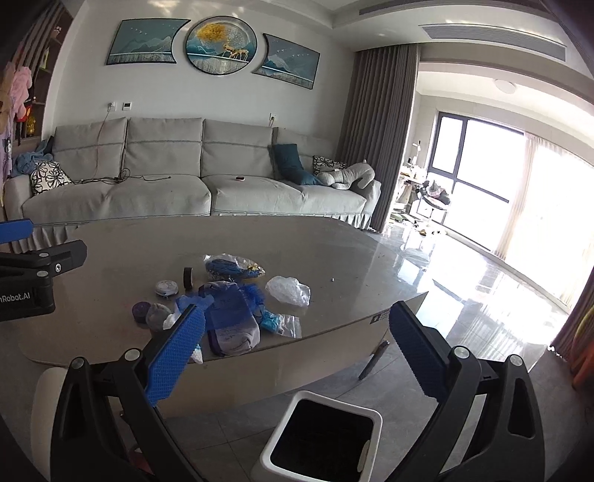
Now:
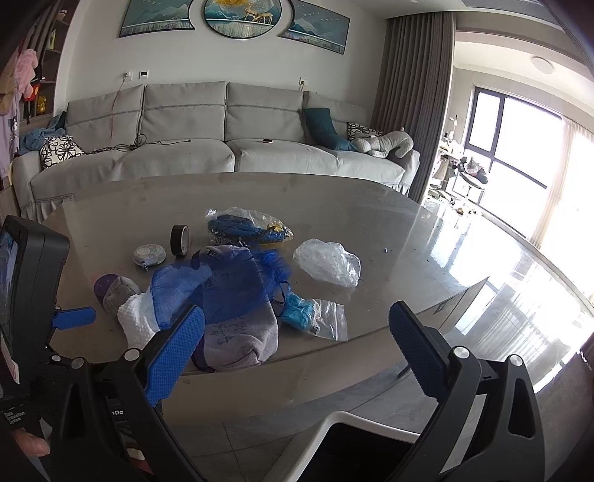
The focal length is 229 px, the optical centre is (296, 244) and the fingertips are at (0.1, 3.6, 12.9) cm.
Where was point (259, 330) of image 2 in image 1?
[248, 330]
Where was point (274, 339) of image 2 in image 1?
[257, 335]
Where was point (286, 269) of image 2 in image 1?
[262, 296]
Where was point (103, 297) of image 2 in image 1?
[145, 317]
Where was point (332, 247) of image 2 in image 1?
[290, 281]
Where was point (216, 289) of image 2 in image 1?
[219, 309]
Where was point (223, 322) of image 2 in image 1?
[226, 328]
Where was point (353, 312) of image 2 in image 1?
[306, 321]
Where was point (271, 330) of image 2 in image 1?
[255, 330]
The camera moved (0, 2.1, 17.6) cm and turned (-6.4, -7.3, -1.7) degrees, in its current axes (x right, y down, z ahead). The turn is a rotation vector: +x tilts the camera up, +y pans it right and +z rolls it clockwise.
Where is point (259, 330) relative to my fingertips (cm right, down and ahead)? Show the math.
In image 1: (248, 330)
Lens distortion: too large to triangulate
Depth: about 20.5 cm
Right of the camera: about -3.5 cm
Down from the camera: about 8.2 cm
From the fingertips = (right, down, depth) - fingertips = (-3.5, 8.2, 20.5) - (0.1, 3.6, 12.9) = (-3.6, 4.6, 7.6) cm
Would the fingertips close on that exact spot? no
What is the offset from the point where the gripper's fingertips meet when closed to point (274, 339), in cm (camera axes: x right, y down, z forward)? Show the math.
In image 1: (257, 335)
Lens distortion: too large to triangulate
Depth: about 20.4 cm
Right of the camera: about -2.1 cm
Down from the camera: about 9.0 cm
From the fingertips = (right, down, depth) - fingertips = (-2.1, 9.0, 20.4) - (0.1, 3.6, 12.9) = (-2.2, 5.4, 7.5) cm
Would the fingertips close on that exact spot? no
